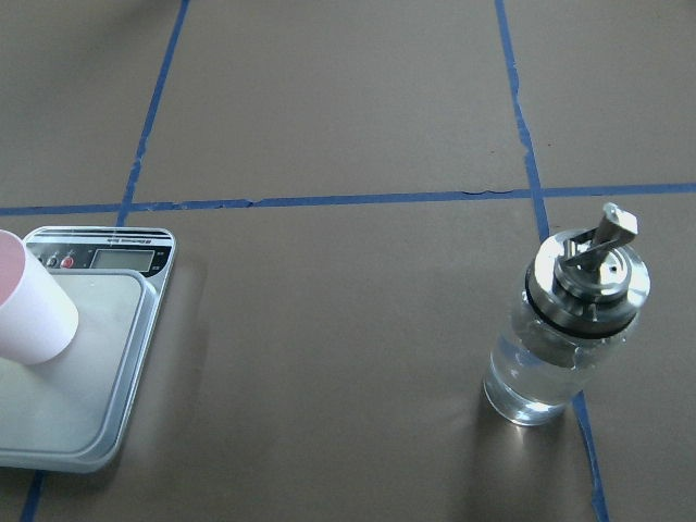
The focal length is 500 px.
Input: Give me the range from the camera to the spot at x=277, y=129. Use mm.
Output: 528 millimeters
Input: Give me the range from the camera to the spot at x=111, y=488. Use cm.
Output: 35.8 centimeters
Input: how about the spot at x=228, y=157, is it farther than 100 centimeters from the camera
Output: No
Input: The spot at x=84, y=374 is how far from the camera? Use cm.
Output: 36.8 centimeters
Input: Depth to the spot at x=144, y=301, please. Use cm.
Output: 39.7 centimeters
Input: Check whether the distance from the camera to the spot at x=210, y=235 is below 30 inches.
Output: Yes
